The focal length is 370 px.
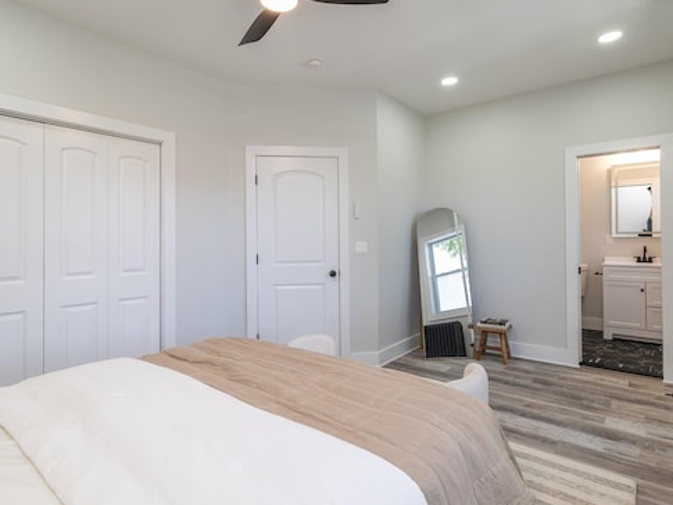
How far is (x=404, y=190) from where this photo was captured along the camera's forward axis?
401cm

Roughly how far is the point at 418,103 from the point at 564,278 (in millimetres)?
2265

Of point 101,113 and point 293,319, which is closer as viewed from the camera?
point 101,113

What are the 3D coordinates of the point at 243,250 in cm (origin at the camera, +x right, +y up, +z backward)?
(-85, 3, -343)

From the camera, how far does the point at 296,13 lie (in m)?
2.30

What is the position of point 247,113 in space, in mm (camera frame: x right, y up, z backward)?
(-811, 1281, -3388)

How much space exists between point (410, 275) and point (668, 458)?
8.01ft

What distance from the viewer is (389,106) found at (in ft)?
12.2

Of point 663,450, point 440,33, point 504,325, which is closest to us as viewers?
point 663,450

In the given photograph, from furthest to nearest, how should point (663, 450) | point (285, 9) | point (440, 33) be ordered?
point (440, 33) > point (663, 450) > point (285, 9)

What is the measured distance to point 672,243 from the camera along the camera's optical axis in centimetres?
300

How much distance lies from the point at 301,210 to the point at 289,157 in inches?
19.7

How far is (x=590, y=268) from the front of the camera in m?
4.79

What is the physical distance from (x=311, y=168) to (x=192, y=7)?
1.57 meters

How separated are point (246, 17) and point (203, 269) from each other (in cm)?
194

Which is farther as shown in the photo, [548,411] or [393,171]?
[393,171]

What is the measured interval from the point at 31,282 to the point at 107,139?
1.06m

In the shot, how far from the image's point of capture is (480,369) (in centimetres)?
168

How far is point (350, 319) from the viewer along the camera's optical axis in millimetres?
3589

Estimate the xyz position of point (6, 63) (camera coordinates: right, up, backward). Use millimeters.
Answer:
(-1944, 1119, -2184)

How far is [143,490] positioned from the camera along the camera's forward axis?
84 cm

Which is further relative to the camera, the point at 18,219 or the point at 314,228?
the point at 314,228

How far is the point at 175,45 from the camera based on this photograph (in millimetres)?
2691
